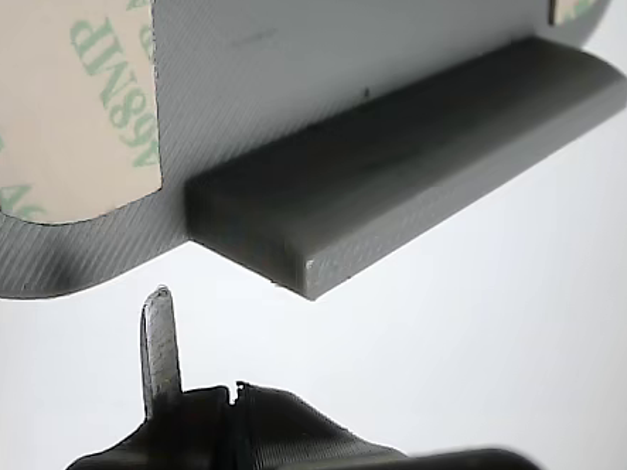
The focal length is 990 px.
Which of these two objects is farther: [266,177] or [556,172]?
[556,172]

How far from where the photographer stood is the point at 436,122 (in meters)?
0.143

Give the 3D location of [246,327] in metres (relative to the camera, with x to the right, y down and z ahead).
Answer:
(-0.014, 0.020, 0.212)

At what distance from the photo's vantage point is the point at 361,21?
0.455 feet

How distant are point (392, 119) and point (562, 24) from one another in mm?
64

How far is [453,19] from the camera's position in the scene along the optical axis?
15.6cm

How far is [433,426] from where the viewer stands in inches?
12.23

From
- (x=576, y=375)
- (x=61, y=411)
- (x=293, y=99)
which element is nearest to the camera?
(x=293, y=99)

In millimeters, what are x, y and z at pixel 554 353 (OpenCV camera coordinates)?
(96, 47, 380)

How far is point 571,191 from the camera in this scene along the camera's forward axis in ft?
1.106

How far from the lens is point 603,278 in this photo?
1.313 ft

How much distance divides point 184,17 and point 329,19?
0.087 feet

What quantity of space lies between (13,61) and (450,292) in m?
0.206

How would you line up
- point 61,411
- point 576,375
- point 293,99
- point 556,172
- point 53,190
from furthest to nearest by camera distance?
point 576,375
point 556,172
point 61,411
point 293,99
point 53,190

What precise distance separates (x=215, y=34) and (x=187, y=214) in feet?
0.076

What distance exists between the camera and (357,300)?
0.244 metres

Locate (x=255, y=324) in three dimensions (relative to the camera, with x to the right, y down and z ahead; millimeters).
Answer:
(-13, 20, 214)

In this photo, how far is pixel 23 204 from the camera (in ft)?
0.336

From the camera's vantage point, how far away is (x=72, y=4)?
0.099 metres

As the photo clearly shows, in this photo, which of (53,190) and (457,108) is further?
(457,108)

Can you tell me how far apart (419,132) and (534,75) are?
0.034 metres

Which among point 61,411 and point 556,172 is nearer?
point 61,411

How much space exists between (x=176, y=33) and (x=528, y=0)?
84 millimetres
